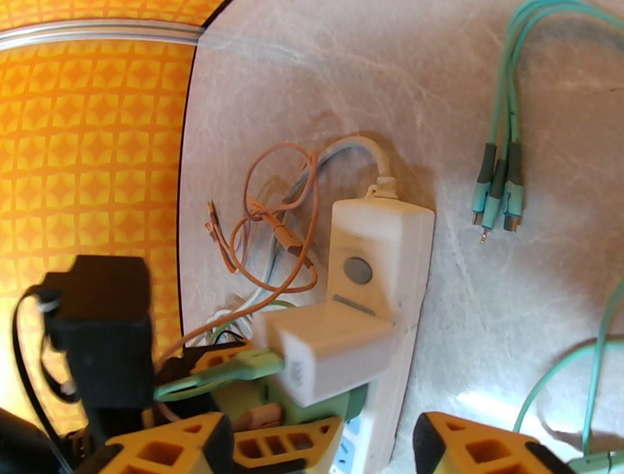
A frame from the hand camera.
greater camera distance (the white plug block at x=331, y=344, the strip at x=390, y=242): The strip
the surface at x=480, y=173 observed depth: 13.1 centimeters
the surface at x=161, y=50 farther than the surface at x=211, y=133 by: 8.1 centimeters
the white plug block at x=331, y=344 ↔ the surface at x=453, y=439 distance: 6.9 centimeters
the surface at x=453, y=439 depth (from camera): 6.9 centimeters
